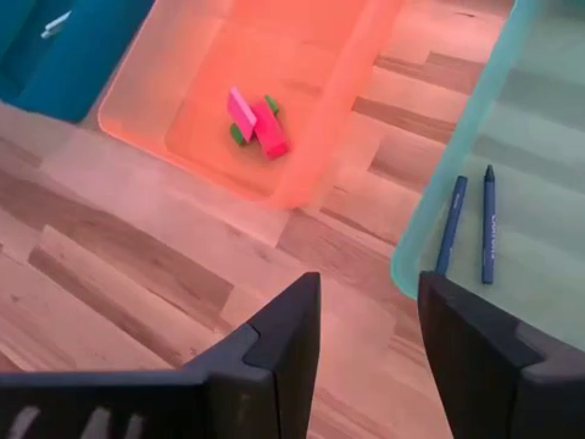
need to line up on the orange bin at (289, 49), how much each way
No need to be exact.
Left by 6 centimeters, then up by 8 centimeters
Estimate the left/right move needed to align the gripper with the blue crayon at (460, 188). No need to be exact.
Right by 8 centimeters
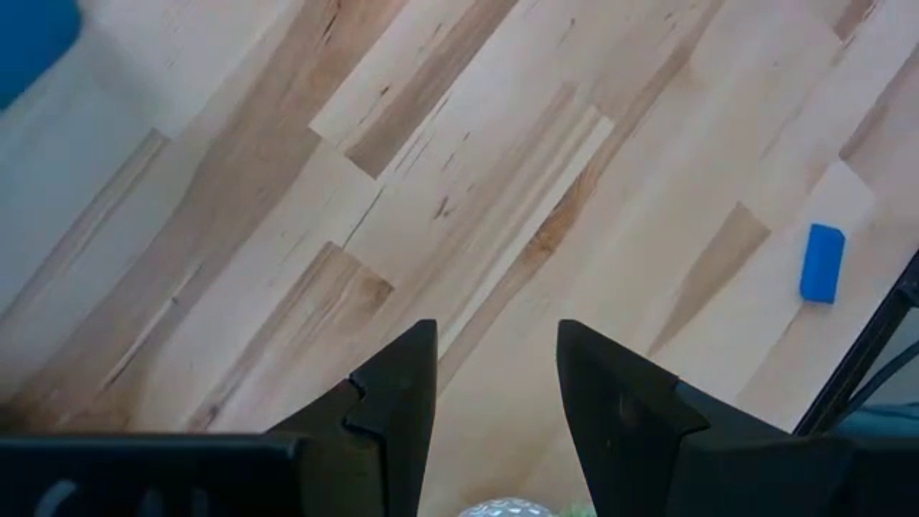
need to line up on the blue bin at (33, 52), how much each way
No need to be exact.
Left by 21 centimeters, then up by 7 centimeters
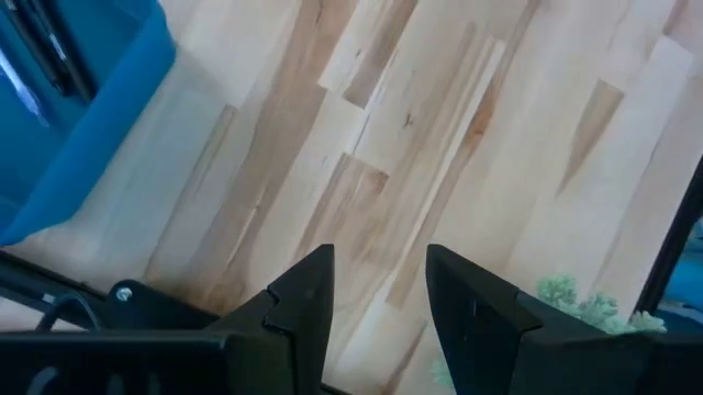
need to line up on the pen at (40, 51), how much each way
No need to be exact.
Left by 24 centimeters, then up by 7 centimeters
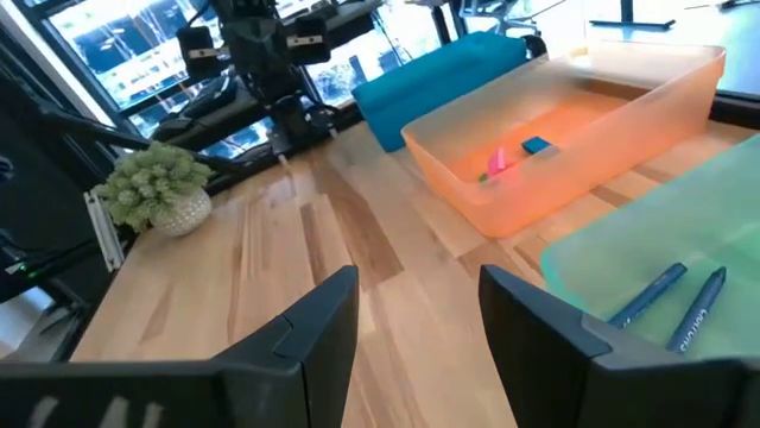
need to line up on the blue crayon at (660, 284), how much each way
No need to be exact.
Right by 16 centimeters, then down by 7 centimeters
